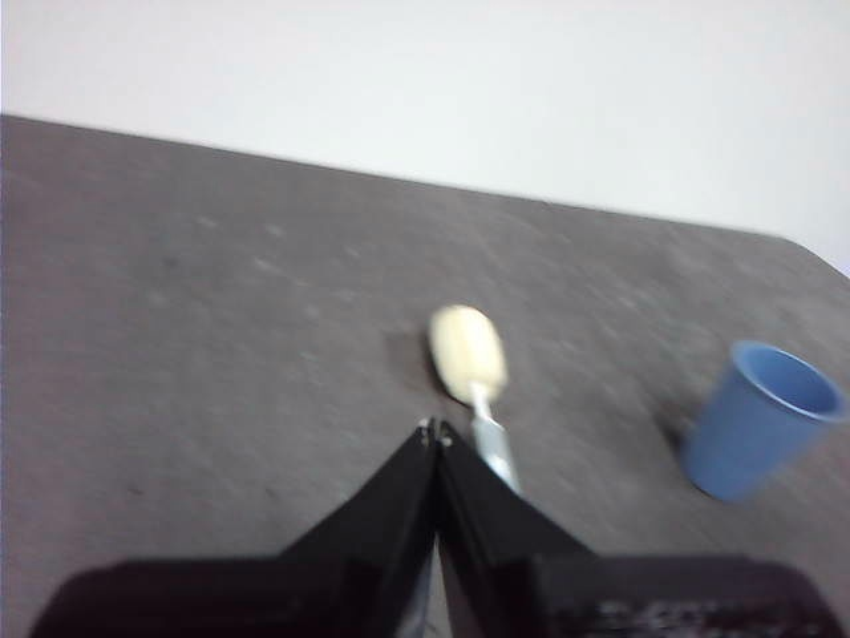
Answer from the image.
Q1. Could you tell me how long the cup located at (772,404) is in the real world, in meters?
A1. close to 0.12 m

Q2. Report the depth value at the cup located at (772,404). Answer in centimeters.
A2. That's 41 cm.

